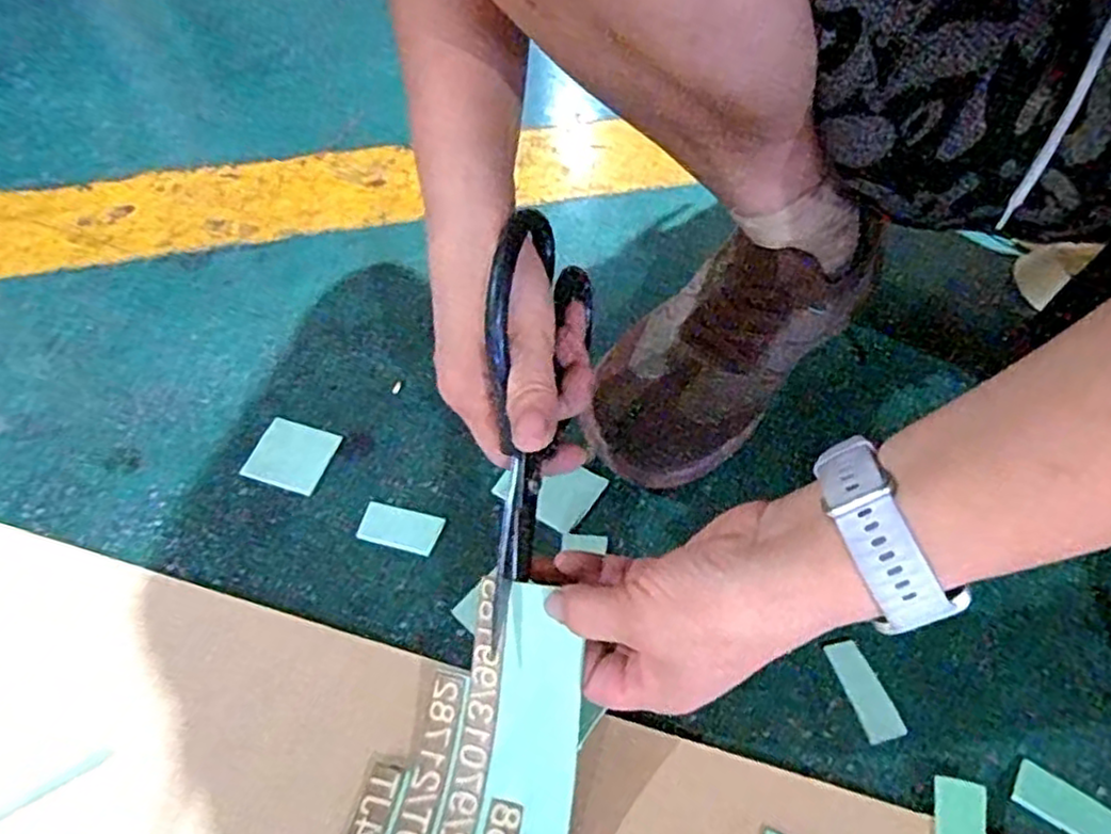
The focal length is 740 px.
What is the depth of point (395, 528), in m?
0.414
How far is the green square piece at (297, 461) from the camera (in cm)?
44.3
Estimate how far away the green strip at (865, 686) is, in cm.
36.5
